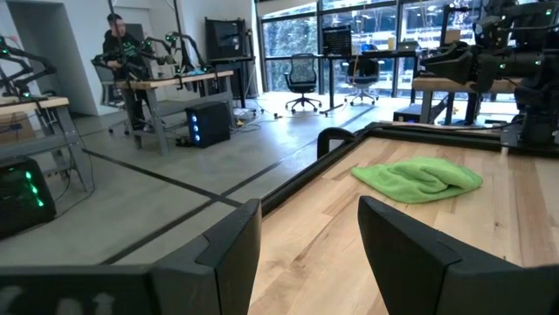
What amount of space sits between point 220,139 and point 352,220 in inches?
133.04

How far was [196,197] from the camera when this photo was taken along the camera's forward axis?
2332 mm

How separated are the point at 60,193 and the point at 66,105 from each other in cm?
80.6

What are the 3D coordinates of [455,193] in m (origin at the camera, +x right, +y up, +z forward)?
(0.285, -0.055, 0.462)

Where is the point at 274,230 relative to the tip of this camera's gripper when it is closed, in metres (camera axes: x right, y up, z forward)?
(-0.021, -0.084, 0.308)

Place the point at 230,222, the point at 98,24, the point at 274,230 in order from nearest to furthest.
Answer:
the point at 230,222
the point at 274,230
the point at 98,24

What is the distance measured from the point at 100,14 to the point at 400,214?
274.38 inches

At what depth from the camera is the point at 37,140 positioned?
215.2 cm

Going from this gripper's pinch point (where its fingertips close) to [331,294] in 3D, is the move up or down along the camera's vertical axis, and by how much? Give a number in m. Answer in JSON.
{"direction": "down", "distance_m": 0.125}

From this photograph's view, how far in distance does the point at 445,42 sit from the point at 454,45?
264.6 centimetres

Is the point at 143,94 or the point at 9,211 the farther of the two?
the point at 143,94

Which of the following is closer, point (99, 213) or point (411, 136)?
point (411, 136)

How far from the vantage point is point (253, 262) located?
3.56 inches

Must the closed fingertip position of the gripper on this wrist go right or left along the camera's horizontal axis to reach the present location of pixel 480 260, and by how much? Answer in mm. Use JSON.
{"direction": "right", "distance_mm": 32}

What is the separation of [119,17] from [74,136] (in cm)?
190.8

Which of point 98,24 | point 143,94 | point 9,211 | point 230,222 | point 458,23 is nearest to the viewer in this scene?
point 230,222

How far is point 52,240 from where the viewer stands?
1891 millimetres

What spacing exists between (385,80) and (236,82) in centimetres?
252.6

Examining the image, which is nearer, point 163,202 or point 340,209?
point 340,209

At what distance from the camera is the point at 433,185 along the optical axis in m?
0.453

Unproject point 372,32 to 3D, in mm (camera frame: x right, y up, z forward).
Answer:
(1426, 2013, 4451)

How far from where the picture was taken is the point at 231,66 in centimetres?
447.2

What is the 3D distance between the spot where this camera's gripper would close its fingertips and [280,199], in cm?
38.3

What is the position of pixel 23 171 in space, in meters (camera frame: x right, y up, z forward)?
(-1.872, -0.078, 2.022)

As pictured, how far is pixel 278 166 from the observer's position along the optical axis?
280.9 centimetres

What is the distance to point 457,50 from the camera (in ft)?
1.915

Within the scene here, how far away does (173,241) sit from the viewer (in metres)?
1.802
